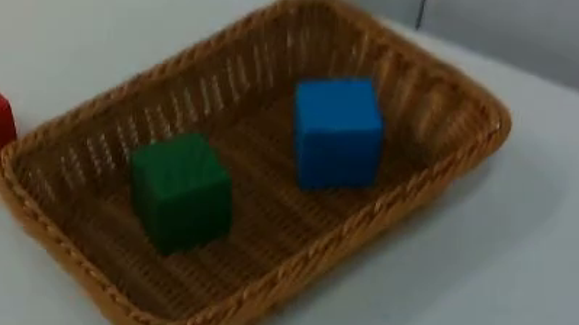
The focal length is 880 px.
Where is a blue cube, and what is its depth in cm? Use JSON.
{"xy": [338, 119], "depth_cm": 55.8}
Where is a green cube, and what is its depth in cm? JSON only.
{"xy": [183, 195], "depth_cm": 52.3}
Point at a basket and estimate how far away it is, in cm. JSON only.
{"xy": [225, 89], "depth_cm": 62.6}
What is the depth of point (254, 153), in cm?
61.8
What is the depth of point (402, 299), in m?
0.545
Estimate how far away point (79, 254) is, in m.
0.492
